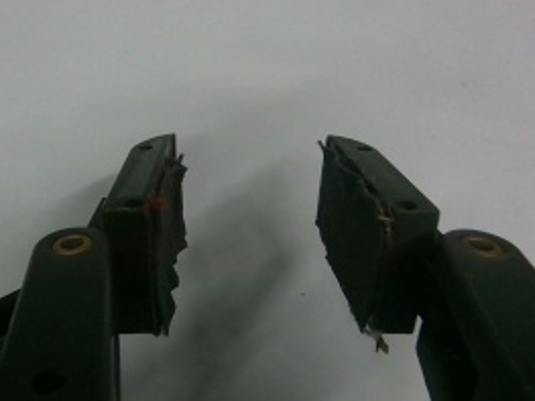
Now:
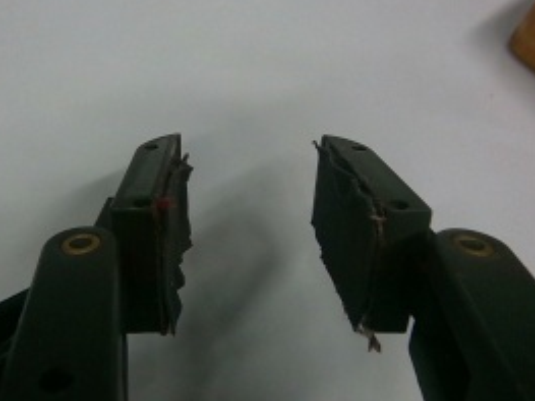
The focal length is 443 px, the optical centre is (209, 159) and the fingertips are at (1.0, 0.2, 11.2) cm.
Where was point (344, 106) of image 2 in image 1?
[348, 101]
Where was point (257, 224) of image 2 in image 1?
[264, 223]
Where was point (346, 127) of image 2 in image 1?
[351, 122]
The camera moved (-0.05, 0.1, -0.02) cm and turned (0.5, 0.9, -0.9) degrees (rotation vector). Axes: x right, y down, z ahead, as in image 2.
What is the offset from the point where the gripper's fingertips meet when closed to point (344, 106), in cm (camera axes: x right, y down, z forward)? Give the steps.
In image 1: (348, 101)
Lens distortion: small
Without the rotation = (348, 101) rotated by (-0.5, -0.9, 0.9) degrees = (341, 107)
Parallax in x = 341 − 344 = -3 px, too small to triangulate
Estimated depth ≈ 14.3 cm
Right of the camera = (x − centre x) × depth / focal length = (344 − 209) × 14.3 / 443 = 4.4 cm
Down from the camera = (y − centre y) × depth / focal length = (106 − 159) × 14.3 / 443 = -1.7 cm
From the fingertips = (right, down, depth) − fingertips = (4.4, -1.7, 14.3) − (1.0, 0.2, 11.2) = (3.4, -1.9, 3.1) cm
Would the fingertips close on that exact spot? no
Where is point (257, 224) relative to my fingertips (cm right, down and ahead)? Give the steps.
In image 1: (264, 223)
Lens distortion: small
Without the rotation = (264, 223) rotated by (-0.5, -0.9, 0.9) degrees = (256, 228)
Parallax in y = 228 − 224 = 4 px, too small to triangulate
Estimated depth ≈ 12.3 cm
Right of the camera = (x − centre x) × depth / focal length = (257 − 209) × 12.3 / 443 = 1.3 cm
Down from the camera = (y − centre y) × depth / focal length = (224 − 159) × 12.3 / 443 = 1.8 cm
From the fingertips = (right, down, depth) − fingertips = (1.3, 1.8, 12.3) − (1.0, 0.2, 11.2) = (0.3, 1.6, 1.1) cm
Would the fingertips close on that exact spot? no
